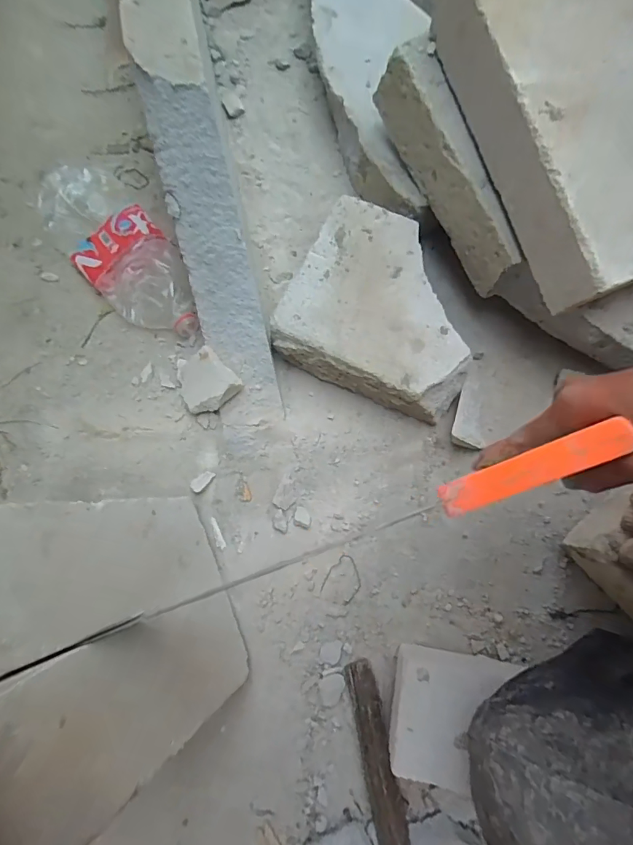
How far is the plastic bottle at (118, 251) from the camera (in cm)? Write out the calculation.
Edge pixels: (52, 169), (193, 337)
Physical span ≈ 28.8 cm
Apparent span = sqrt((193 - 52)^2 + (337 - 169)^2) = 219 px
Focal length ≈ 440 px
Distance from the camera = focal length * physical span / apparent span = 440 * 28.8 / 219 = 57.9 cm
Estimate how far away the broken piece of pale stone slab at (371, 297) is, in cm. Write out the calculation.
Edge pixels: (286, 286), (470, 363)
Physical span ≈ 24.2 cm
Apparent span = sqrt((470 - 286)^2 + (363 - 286)^2) = 199 px
Distance from the camera = focal length * physical span / apparent span = 440 * 24.2 / 199 = 53.5 cm
